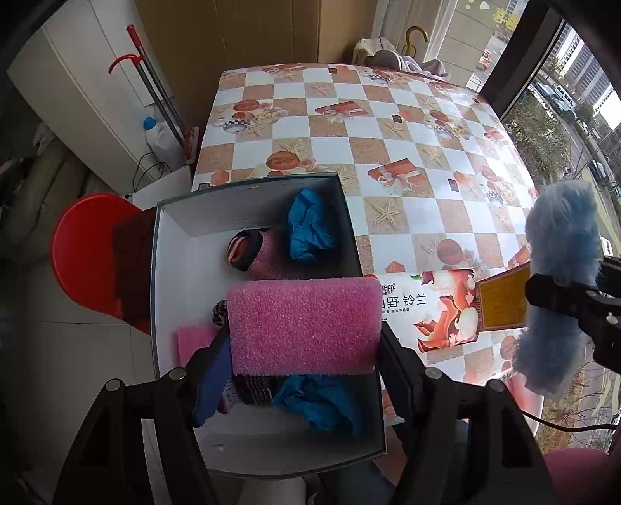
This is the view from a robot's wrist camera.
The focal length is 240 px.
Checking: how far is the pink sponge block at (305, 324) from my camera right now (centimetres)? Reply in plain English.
Measured from the camera, the pink sponge block at (305, 324) is 9.9 cm away.
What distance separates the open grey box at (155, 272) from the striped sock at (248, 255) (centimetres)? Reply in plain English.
The real-world distance between the open grey box at (155, 272) and the striped sock at (248, 255) is approximately 10.7 cm.
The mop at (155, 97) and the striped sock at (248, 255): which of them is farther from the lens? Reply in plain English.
From the camera's viewpoint, the farther of the mop at (155, 97) and the striped sock at (248, 255) is the mop.
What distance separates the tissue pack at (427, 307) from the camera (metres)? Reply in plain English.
The camera sees the tissue pack at (427, 307) at a depth of 0.234 m.
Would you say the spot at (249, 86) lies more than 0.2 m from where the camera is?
Yes.
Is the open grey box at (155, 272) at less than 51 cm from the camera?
Yes.
